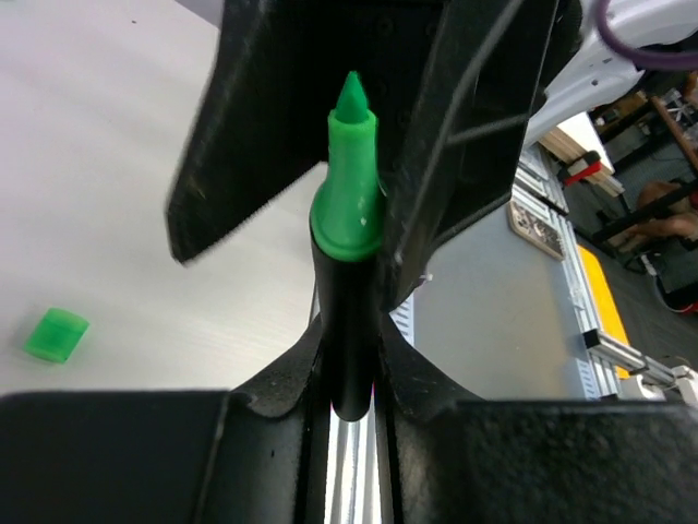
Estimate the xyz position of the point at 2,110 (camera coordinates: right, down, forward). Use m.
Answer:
(-0.287, -0.125, 0.345)

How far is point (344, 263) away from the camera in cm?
8.8

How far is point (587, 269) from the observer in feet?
6.21

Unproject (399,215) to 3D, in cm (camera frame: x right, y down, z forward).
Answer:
(0.8, -0.8, 7.3)

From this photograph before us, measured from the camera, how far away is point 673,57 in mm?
351

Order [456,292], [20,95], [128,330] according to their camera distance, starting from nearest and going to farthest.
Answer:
[128,330] < [20,95] < [456,292]

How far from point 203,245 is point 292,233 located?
14.71 inches

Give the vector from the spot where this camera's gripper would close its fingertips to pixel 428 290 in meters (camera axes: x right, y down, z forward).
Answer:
(0.094, 0.016, 0.397)

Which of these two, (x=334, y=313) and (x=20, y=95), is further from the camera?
(x=20, y=95)

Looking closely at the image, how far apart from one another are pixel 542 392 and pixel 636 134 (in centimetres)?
445.7

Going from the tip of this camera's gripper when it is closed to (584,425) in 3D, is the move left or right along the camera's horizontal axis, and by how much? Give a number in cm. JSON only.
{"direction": "right", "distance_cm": 1.9}

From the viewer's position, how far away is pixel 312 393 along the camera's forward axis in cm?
8.2

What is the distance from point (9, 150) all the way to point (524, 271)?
68.3 cm

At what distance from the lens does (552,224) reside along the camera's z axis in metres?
0.89

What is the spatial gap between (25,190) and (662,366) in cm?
99.4

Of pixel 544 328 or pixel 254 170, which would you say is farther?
pixel 544 328

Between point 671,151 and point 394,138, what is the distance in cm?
464.5

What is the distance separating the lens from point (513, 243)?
2.435 feet

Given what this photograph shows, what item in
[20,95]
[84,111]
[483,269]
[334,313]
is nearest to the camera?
[334,313]

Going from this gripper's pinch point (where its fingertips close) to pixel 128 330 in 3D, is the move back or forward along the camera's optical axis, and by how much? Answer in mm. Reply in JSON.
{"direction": "forward", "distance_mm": 171}

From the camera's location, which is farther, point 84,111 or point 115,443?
point 84,111

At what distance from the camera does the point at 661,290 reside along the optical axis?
3.77 meters

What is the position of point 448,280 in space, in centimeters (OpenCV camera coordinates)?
(12.7, 2.2, 58.3)

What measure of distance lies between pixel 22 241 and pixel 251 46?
1.008 ft

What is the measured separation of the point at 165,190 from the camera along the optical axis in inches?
15.62

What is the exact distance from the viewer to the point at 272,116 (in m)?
0.11

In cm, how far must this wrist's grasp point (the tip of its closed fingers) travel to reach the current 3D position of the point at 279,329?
26.1
